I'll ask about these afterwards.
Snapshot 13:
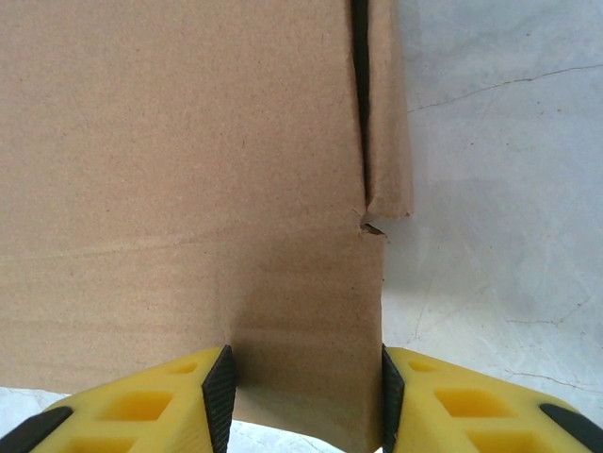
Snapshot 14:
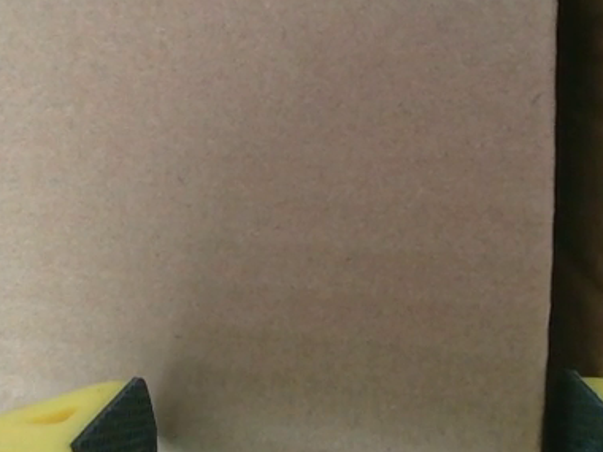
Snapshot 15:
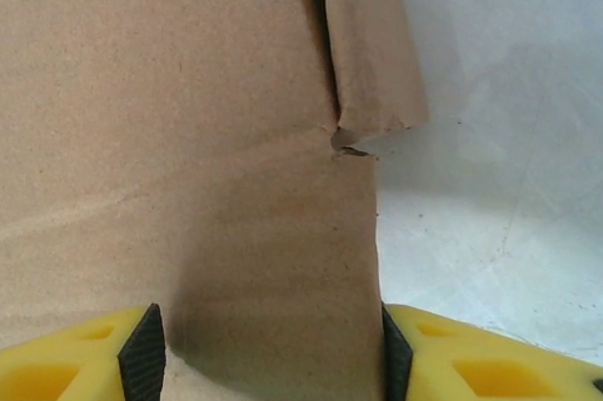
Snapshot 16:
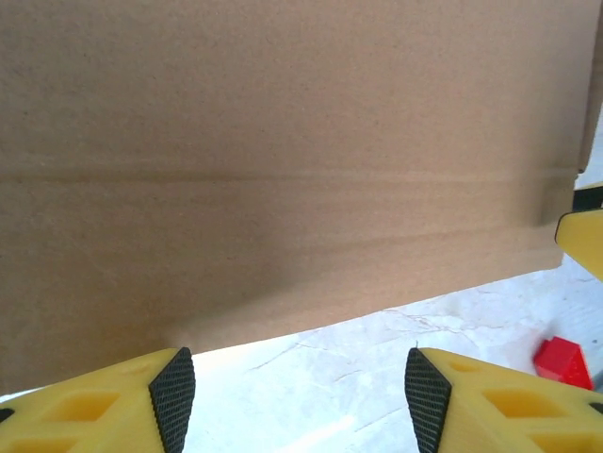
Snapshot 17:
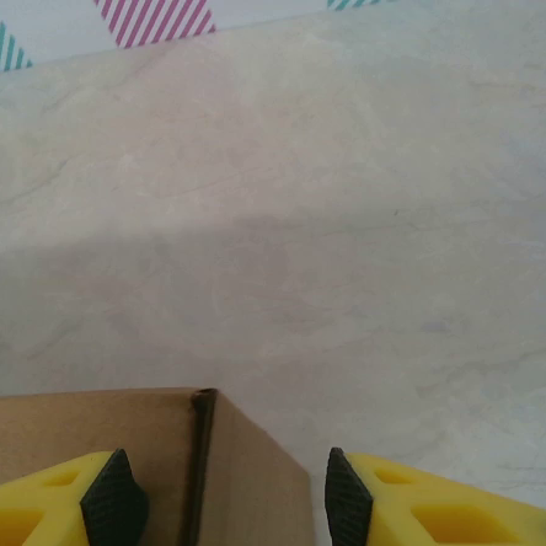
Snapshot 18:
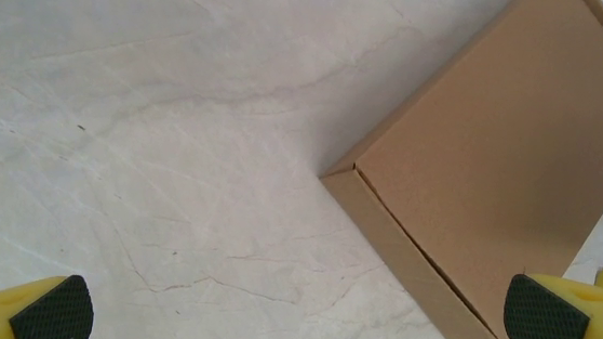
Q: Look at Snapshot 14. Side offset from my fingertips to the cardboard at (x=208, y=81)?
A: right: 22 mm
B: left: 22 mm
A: B
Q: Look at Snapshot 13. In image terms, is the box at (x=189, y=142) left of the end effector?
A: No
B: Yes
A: B
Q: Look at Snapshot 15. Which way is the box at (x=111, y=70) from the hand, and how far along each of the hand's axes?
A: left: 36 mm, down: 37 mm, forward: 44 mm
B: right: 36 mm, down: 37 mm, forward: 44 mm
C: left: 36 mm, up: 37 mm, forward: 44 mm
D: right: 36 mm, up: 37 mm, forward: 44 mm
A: C
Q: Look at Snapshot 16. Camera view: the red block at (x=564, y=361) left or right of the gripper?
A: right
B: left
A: A
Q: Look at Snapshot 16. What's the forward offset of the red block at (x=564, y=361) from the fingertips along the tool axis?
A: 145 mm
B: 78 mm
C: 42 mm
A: A
